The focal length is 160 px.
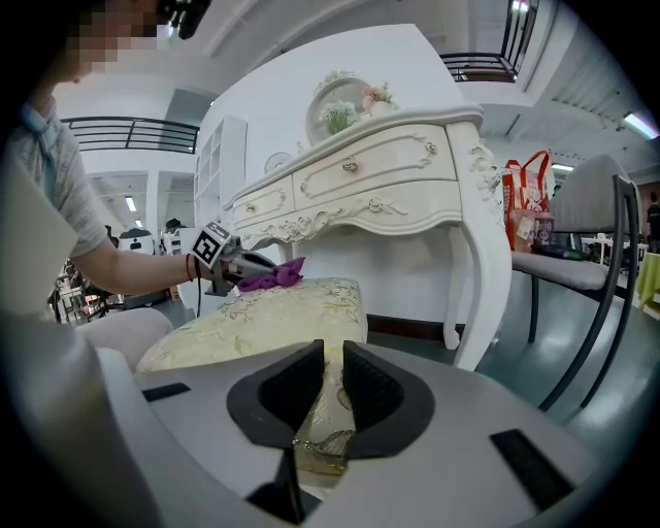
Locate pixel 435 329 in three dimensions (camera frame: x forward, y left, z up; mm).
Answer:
(629, -482, -305)

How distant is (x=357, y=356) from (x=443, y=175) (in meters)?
0.32

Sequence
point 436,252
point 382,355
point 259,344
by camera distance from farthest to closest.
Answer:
point 436,252 → point 259,344 → point 382,355

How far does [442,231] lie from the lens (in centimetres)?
57.7

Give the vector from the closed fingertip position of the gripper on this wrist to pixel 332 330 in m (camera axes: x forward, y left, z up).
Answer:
(0.034, -0.006, -0.009)

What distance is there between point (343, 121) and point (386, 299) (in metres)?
0.82

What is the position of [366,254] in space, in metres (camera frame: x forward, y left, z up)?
(0.802, -0.173, 0.057)

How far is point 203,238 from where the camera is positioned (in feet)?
0.84

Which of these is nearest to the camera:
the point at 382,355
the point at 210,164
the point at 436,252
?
the point at 382,355

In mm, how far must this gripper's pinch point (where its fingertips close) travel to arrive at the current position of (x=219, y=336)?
113

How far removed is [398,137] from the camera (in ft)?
0.78

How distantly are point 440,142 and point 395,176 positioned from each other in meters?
0.12

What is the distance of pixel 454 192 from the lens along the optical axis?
22.9 centimetres

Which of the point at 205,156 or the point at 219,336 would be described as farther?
the point at 205,156

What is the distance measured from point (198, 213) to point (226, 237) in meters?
1.97

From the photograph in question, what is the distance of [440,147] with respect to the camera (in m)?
0.22

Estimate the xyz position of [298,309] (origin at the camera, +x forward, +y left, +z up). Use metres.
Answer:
(0.190, 0.044, -0.057)

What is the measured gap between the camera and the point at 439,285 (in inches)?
24.28

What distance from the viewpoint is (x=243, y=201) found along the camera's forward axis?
540 millimetres

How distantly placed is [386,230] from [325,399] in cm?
28.2

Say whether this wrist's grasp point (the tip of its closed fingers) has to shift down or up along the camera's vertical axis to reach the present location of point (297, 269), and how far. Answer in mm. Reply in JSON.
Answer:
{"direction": "up", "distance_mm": 42}

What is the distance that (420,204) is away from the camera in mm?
249

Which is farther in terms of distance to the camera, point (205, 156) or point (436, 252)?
point (205, 156)

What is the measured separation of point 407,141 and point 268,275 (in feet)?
1.29

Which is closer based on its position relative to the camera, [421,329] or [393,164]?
[393,164]

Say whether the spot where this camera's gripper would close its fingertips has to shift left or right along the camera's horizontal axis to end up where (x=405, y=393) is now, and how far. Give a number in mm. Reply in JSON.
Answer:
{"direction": "right", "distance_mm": 36}

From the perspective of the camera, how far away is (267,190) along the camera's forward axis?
483 mm
